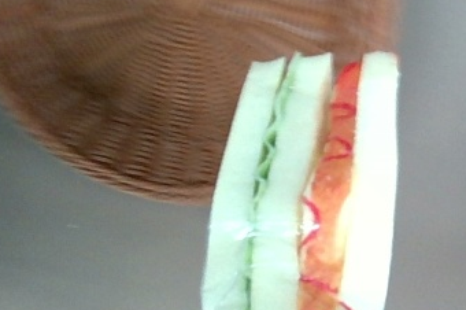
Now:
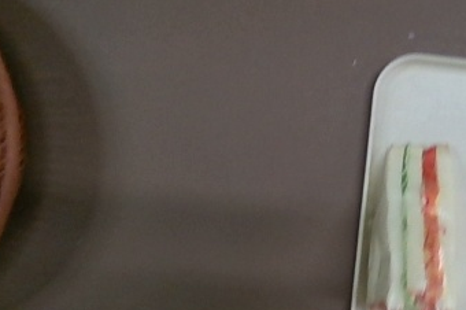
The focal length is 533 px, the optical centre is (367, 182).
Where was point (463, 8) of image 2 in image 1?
out of view
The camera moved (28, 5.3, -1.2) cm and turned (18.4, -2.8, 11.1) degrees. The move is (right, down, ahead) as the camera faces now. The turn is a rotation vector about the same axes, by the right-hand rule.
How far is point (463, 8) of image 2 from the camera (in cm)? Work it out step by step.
In image 1: out of view, so can't triangulate
Depth by eye ≈ 43.1 cm
